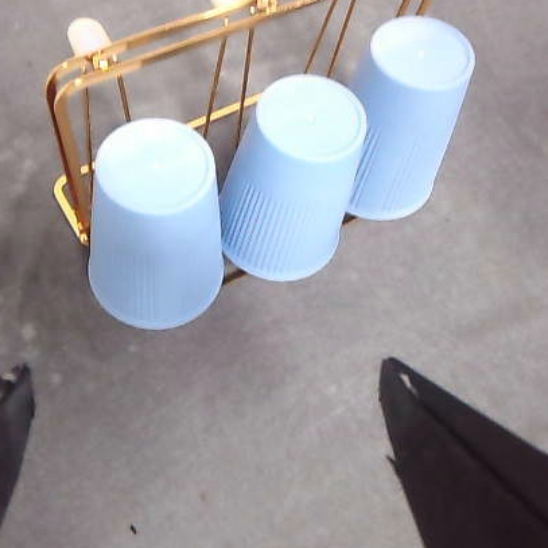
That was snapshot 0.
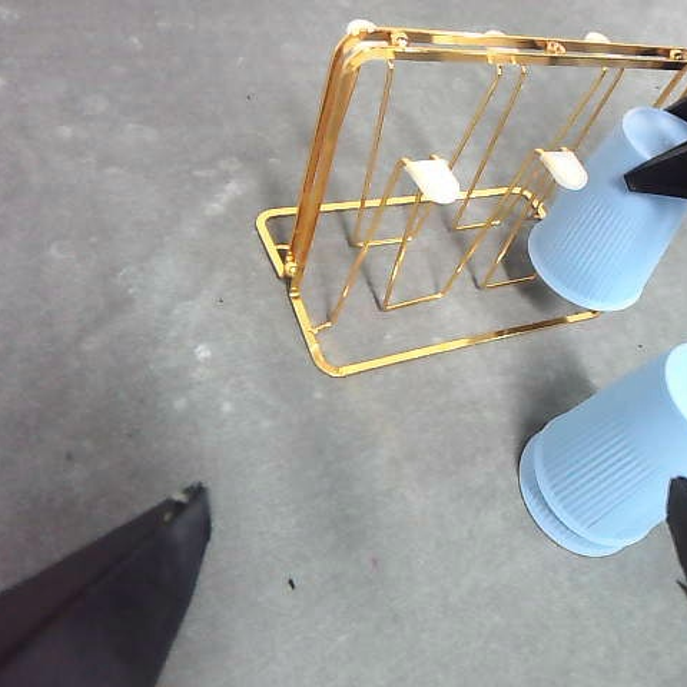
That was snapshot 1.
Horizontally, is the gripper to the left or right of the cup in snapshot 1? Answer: left
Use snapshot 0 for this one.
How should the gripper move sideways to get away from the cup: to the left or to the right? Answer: right
